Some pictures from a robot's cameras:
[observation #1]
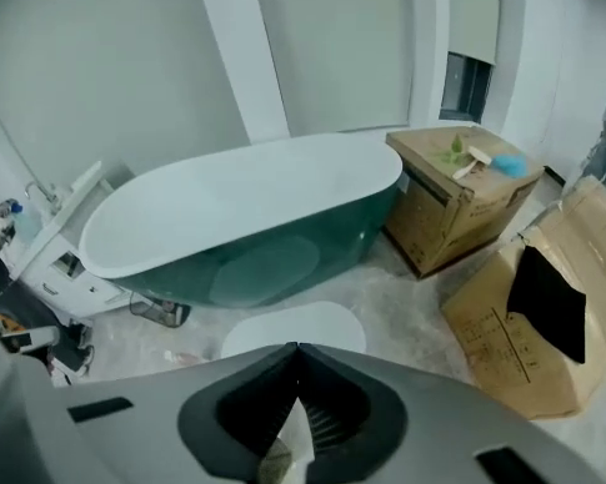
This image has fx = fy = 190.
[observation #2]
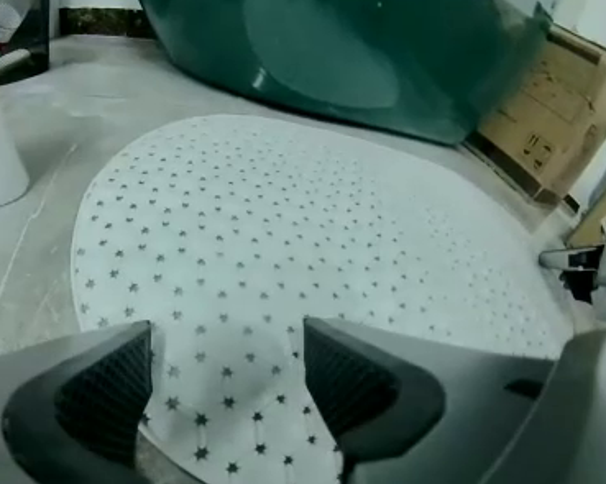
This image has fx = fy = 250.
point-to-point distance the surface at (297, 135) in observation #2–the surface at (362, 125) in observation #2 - 0.216 m
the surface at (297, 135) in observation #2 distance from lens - 0.317 m
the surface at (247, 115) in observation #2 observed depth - 0.303 m
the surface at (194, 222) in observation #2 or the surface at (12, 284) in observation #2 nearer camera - the surface at (12, 284) in observation #2
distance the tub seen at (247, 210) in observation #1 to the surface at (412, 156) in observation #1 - 0.881 m
